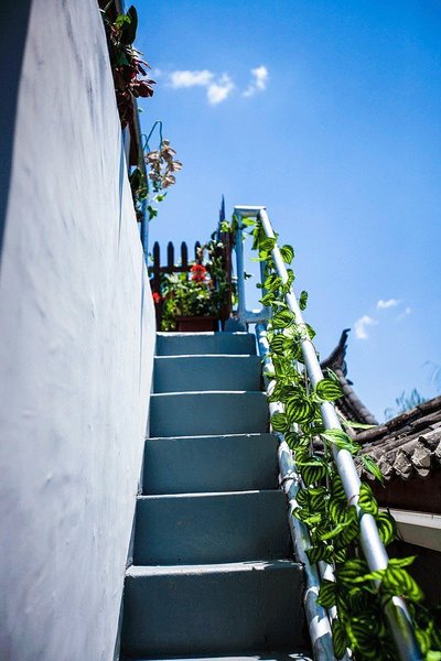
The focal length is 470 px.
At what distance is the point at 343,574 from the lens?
3.30ft

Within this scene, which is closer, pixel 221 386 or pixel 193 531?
pixel 193 531

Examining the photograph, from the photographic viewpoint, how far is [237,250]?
12.2ft

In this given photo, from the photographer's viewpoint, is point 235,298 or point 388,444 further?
point 235,298

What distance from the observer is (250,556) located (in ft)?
6.07

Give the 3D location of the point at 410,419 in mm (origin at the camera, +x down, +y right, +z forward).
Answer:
(526, 1127, 2795)

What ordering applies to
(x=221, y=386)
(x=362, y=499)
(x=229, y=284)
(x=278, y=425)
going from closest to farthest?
(x=362, y=499)
(x=278, y=425)
(x=221, y=386)
(x=229, y=284)

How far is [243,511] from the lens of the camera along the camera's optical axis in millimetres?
1947

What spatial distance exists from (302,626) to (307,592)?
14 centimetres

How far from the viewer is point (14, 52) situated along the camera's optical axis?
732mm

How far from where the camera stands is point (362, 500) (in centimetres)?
106

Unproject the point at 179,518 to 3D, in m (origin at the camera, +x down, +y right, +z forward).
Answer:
(0.78, -0.17, 1.96)

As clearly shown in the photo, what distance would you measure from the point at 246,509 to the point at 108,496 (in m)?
0.75

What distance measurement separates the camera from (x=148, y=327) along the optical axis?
263 cm

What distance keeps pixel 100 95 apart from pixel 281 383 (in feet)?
3.78

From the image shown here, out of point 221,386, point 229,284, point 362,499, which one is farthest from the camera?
point 229,284

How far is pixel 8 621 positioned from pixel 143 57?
1944 millimetres

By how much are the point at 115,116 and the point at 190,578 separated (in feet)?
5.30

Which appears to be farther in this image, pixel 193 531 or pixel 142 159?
pixel 142 159

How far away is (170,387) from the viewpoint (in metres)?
2.86

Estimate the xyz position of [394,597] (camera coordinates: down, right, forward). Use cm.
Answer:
(50, 32, 88)

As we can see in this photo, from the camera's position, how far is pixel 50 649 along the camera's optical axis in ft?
2.80

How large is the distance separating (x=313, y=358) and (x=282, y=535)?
779mm
